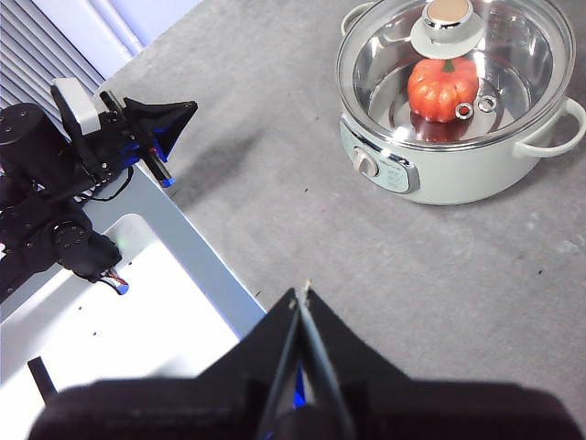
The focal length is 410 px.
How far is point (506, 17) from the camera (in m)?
0.46
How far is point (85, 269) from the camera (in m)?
0.55
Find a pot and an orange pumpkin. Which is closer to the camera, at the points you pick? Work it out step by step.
Pot: at (452, 162), depth ~ 41.4 cm
Orange pumpkin: at (440, 84), depth ~ 46.3 cm
Compare the depths: 41.4 < 46.3
Answer: pot
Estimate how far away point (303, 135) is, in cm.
61.8
